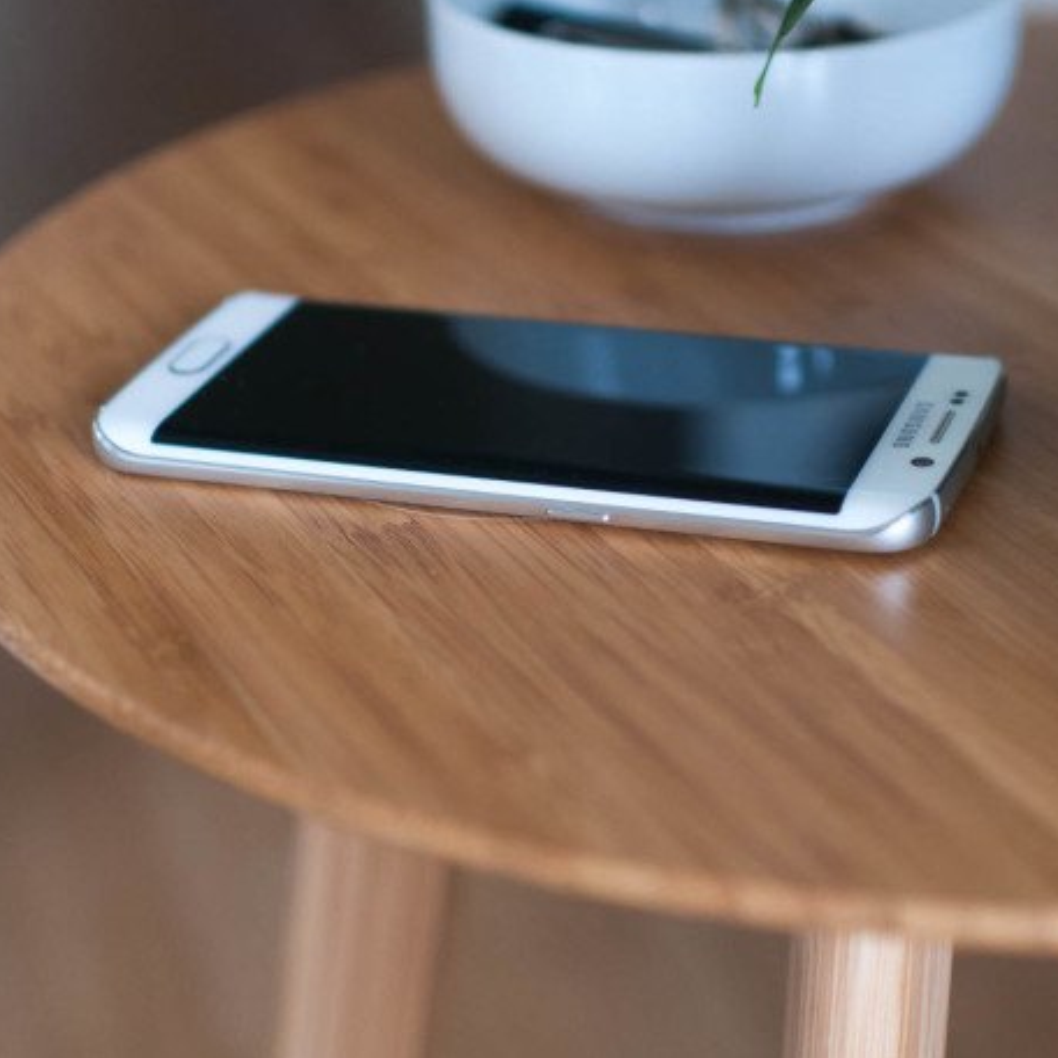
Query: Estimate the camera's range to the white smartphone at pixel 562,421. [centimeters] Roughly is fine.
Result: About 59 centimeters from the camera.
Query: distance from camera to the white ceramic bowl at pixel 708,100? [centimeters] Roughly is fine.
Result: About 65 centimeters.
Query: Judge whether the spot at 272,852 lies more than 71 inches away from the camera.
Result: nope
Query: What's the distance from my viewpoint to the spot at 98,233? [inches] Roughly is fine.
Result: Estimated at 27 inches.
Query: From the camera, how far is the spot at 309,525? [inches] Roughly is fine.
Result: I'd estimate 22 inches.
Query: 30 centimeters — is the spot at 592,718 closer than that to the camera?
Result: nope
